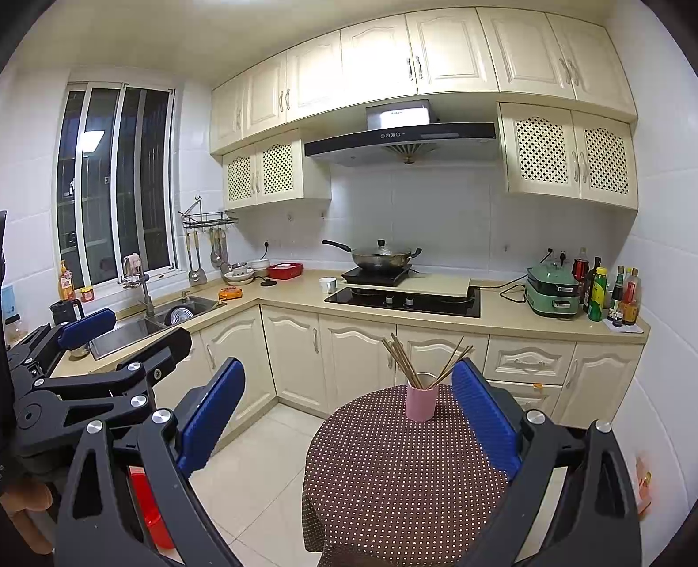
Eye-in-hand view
Estimate how far from the lens pixel 170,314 is. Measure in cm. No need to be exact.
=> 118
What depth would a depth sensor at the camera report for the chopsticks at 400,357? Measure in cm. No need to be exact.
=> 63
Which is nearer in depth, pixel 432,88 or pixel 133,224?
=> pixel 432,88
Say whether pixel 333,362 sits closer to the lens than pixel 241,233 does. Return a boolean.
=> True
Report the depth value at pixel 165,324. Measure in cm. No need to be exact.
=> 117
What's the z-distance of pixel 132,259 from the camera? Measure in cm. No need to be exact.
=> 106
Say how far pixel 132,259 is from the chopsticks at 400,357. Measure in cm. No need to be exact.
=> 133
